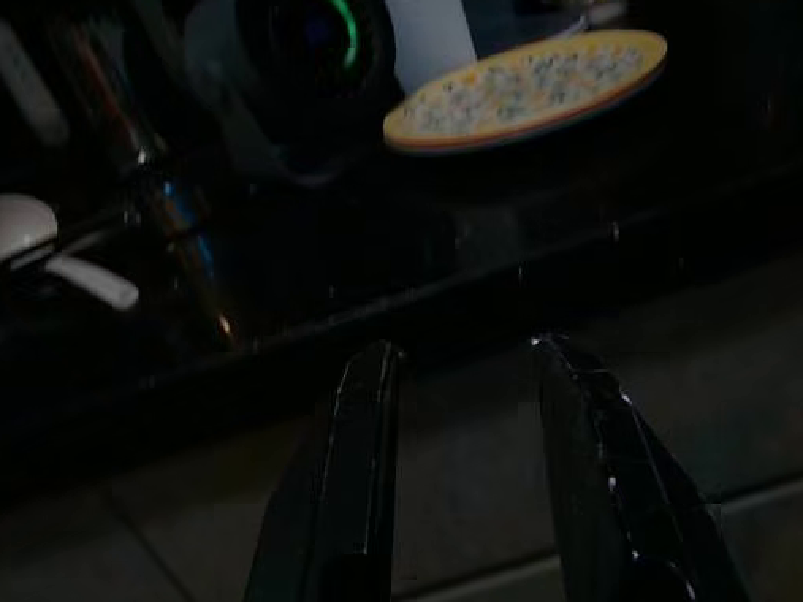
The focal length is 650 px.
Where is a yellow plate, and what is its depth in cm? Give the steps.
Pixel: (523, 92)
Opposite edges: (385, 138), (666, 44)
Size in the image = √((666 - 385)² + (138 - 44)²) = 296 px
Physical size ≈ 21.1 cm
Distance from the camera = focal length × physical size / size in the image = 650 × 21.1 / 296 = 46.3 cm
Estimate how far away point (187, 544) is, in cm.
38.8
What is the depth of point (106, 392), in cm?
32.0
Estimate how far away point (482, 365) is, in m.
0.354
